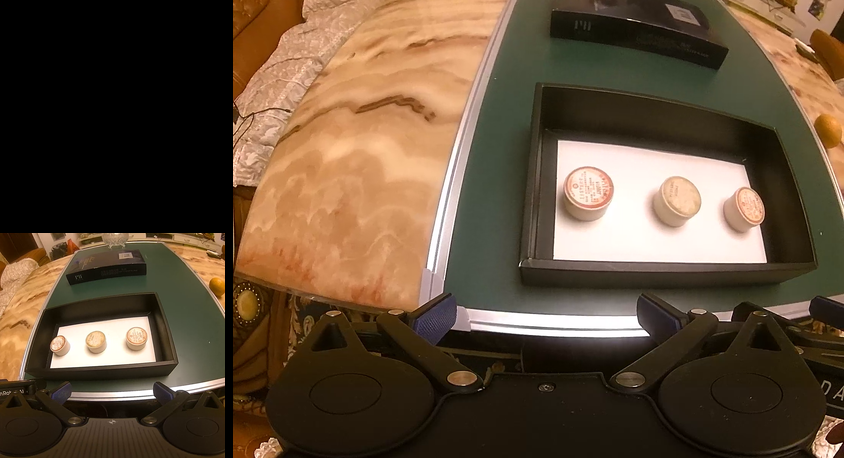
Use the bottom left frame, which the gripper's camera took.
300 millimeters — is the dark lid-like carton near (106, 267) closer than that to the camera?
no
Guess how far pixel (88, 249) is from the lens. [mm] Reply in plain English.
The range from the camera to pixel (88, 249) is 630 millimeters.
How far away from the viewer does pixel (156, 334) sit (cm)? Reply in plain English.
Pixel (156, 334) appears at a camera distance of 25.6 centimeters.
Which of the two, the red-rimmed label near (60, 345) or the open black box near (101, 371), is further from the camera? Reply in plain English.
Of the two, the red-rimmed label near (60, 345) and the open black box near (101, 371), the farther is the red-rimmed label.
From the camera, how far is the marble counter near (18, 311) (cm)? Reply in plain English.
From the lens, the marble counter near (18, 311) is about 44.1 centimeters away.
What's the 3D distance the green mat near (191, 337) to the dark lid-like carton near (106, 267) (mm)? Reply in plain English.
The 3D distance between the green mat near (191, 337) and the dark lid-like carton near (106, 267) comes to 322 millimeters.
